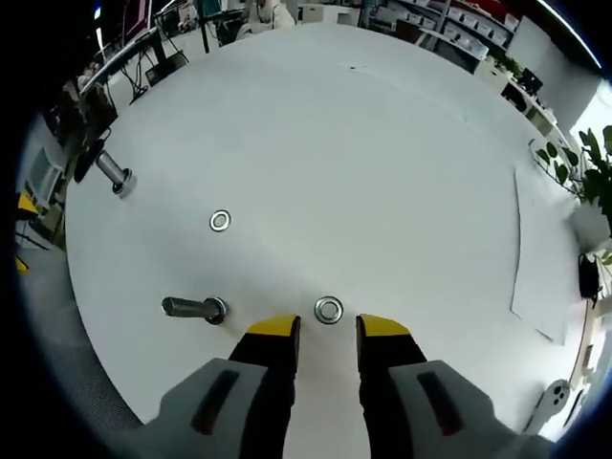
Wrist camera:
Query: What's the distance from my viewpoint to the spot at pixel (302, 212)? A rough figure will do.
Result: The camera is separated from the spot at pixel (302, 212) by 6 inches.
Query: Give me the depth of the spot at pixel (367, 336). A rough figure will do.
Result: In camera coordinates, the spot at pixel (367, 336) has a depth of 3 inches.
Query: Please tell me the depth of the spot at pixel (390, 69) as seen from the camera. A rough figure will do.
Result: From the look of it, the spot at pixel (390, 69) is 12 inches from the camera.
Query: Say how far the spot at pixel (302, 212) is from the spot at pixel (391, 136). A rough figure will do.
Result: The actual distance between the spot at pixel (302, 212) and the spot at pixel (391, 136) is close to 6 inches.
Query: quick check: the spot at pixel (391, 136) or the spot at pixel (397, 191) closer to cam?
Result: Depth-wise, of the spot at pixel (391, 136) and the spot at pixel (397, 191), the nearer is the spot at pixel (397, 191).
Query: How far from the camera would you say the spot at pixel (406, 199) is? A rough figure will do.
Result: The z-distance from the camera to the spot at pixel (406, 199) is 7 inches.
